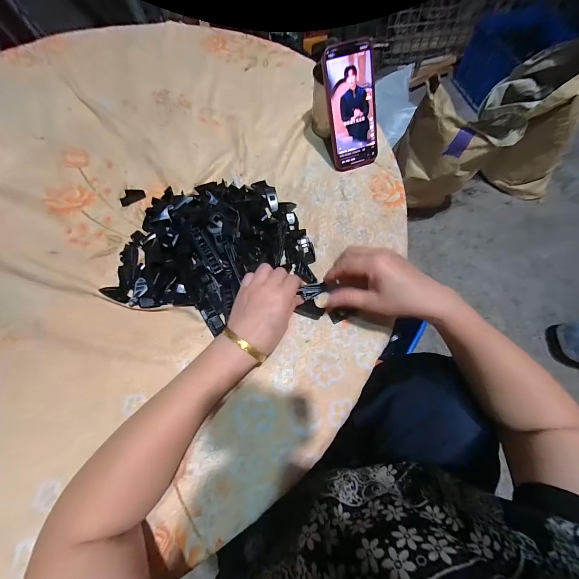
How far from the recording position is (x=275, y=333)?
27.6cm

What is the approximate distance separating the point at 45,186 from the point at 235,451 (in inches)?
21.77

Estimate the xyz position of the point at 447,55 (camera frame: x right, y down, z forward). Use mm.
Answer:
(944, -1395, 1487)

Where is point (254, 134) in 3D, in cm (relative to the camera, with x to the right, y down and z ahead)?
(-6.7, -29.7, 47.8)

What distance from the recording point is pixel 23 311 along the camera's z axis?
1.172ft

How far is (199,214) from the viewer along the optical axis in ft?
1.201

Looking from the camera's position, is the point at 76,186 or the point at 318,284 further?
the point at 76,186

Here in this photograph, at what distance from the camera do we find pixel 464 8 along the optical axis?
4.695 feet

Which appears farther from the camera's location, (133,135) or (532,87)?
(532,87)

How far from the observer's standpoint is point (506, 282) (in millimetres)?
1182

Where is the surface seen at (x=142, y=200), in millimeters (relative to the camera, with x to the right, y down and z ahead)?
(-254, -154, 431)

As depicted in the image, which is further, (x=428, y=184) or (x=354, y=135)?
(x=428, y=184)

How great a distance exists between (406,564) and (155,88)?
2.810ft

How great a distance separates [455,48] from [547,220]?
1189mm

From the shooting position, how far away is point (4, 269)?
37.2 centimetres

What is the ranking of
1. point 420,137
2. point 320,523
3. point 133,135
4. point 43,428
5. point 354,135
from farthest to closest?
point 420,137 → point 133,135 → point 354,135 → point 43,428 → point 320,523

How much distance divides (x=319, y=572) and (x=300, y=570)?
0.81 inches

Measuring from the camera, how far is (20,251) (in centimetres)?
38.5

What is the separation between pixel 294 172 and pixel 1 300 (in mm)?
485

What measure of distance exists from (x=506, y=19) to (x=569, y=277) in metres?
1.471

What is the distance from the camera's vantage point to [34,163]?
47.2cm

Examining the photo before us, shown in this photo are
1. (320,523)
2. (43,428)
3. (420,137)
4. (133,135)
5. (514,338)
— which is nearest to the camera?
(320,523)

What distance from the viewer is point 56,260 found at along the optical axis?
1.282 feet
